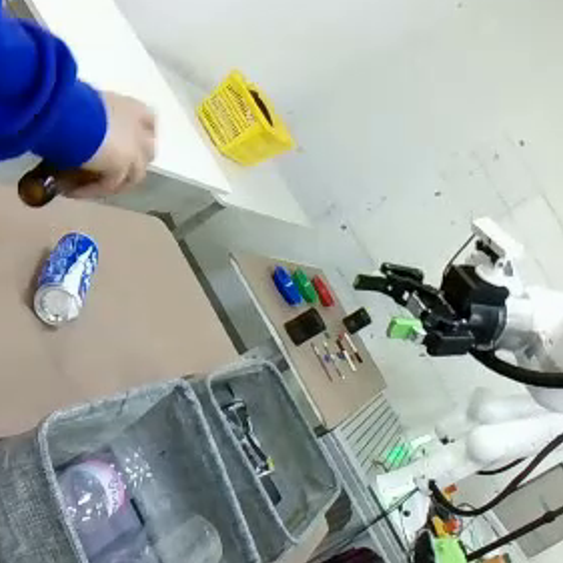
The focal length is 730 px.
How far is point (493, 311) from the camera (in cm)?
79.5
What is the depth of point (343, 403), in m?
2.253
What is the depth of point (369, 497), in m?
2.037
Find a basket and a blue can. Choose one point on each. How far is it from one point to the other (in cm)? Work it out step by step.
Basket: pixel (243, 121), depth ≈ 219.6 cm
Blue can: pixel (65, 279), depth ≈ 74.0 cm
Difference across the image ≈ 78.6 cm
Depth difference = 219.6 − 74.0 = 145.6 cm
Straight-line distance = √(difference across the image² + depth difference²) = √(78.6² + 145.6²) = 165.5 cm
